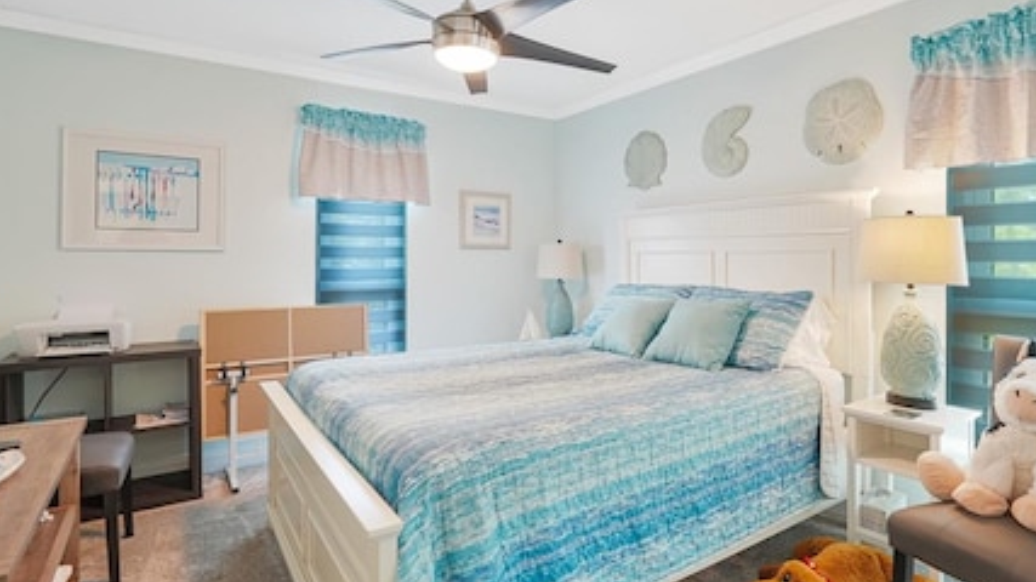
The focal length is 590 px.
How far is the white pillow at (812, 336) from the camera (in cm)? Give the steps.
Endpoints: (813, 297), (813, 368)
Real size ~ 34.9 cm
Size in pixels = 368 - 297 = 71 px
Depth = focal length * real size / size in pixels = 590 * 34.9 / 71 = 290.0 cm
